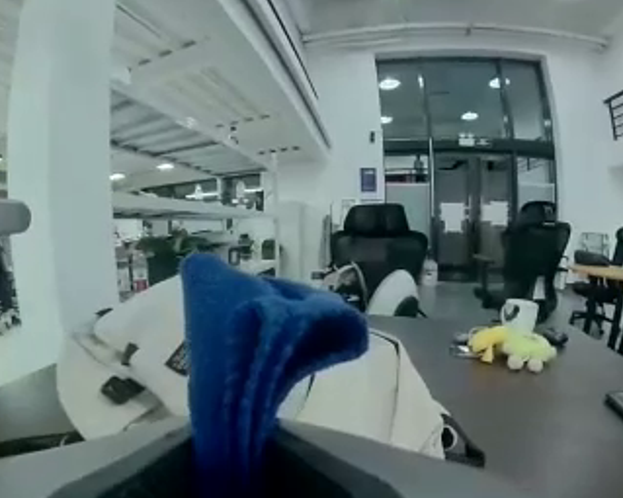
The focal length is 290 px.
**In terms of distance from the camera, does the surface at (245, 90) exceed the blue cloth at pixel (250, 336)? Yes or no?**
Yes.

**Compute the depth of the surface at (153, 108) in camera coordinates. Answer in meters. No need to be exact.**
1.04

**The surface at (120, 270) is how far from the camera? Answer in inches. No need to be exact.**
36

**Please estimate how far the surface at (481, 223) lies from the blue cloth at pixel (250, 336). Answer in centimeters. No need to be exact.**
634

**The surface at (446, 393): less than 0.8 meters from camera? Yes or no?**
Yes.

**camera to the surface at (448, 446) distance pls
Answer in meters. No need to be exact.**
0.30

